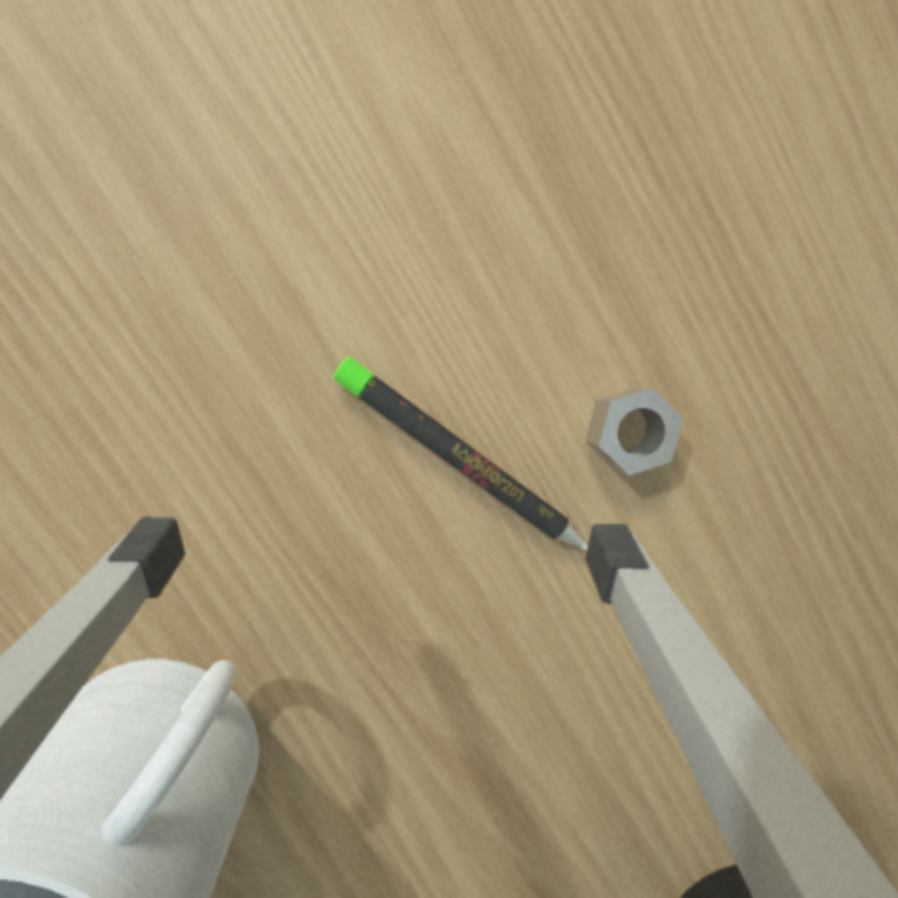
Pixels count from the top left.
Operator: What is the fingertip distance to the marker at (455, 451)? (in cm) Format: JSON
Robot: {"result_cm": 9.0}
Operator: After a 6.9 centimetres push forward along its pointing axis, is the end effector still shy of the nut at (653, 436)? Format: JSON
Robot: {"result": true}
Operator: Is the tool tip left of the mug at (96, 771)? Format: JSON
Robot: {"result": false}
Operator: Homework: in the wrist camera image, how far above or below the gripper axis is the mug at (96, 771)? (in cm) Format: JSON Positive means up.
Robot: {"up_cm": -9.0}
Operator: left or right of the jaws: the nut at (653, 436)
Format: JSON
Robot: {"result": "right"}
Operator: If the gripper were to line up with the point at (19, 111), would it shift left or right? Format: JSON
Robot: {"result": "left"}
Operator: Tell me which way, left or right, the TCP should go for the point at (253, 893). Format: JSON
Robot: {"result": "left"}
